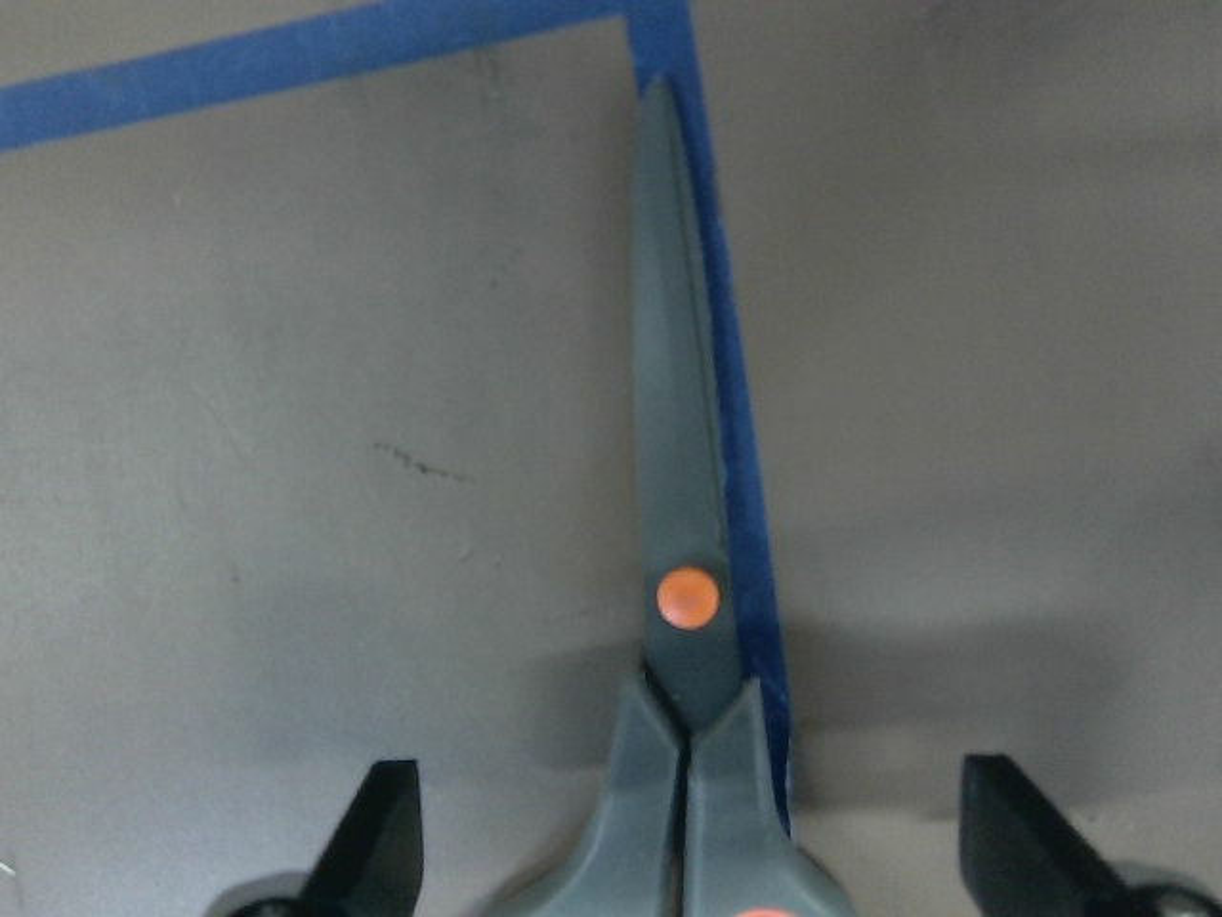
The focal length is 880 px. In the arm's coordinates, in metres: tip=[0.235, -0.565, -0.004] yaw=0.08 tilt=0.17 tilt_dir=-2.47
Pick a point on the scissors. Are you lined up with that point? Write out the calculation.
Scissors: pixel (684, 835)
Where the gripper would land: (684, 778)
Offset right in the image ≈ 0.000 m
Offset up in the image ≈ -0.007 m
Image right, in the arm's axes = (cos(yaw), sin(yaw)) = (cos(0.08), sin(0.08)) = (0.997, 0.080)
Image up, in the arm's axes = (-sin(yaw), cos(yaw)) = (-0.080, 0.997)
Move = offset right * image right + offset up * image up = 0.000 * (0.997, 0.080) + (-0.007) * (-0.080, 0.997) = (0.001, -0.007) m
Target = tip + move = (0.235, -0.565) + (0.001, -0.007) = (0.236, -0.572) m
Length of the move = sqrt(0.001^2 + (-0.007)^2) = 0.007 m
Lined up (within 0.02 m)? 0.007 < 0.02, so yes
